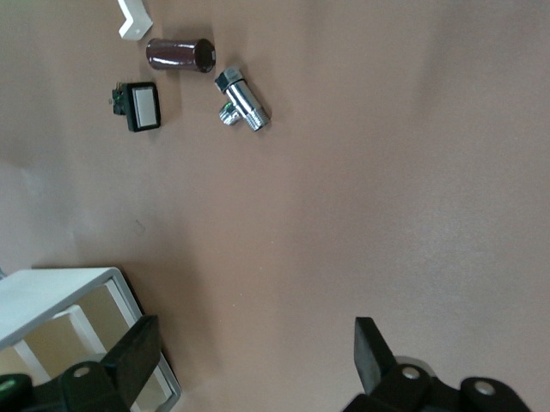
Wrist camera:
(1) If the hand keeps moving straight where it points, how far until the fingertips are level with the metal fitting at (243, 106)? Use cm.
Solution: The metal fitting at (243, 106): 14.6 cm.
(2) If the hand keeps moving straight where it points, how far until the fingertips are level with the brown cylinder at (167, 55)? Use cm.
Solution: The brown cylinder at (167, 55): 15.9 cm.
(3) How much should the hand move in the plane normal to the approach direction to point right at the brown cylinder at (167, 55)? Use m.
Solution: The gripper should go 0.092 m left and 0.192 m up.
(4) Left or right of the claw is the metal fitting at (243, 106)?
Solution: Left, no doubt.
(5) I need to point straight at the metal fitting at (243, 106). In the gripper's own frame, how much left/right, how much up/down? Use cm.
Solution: The in-plane displacement from the gripper axis to the metal fitting at (243, 106) amounts to 2.0 cm left and 14.2 cm up.
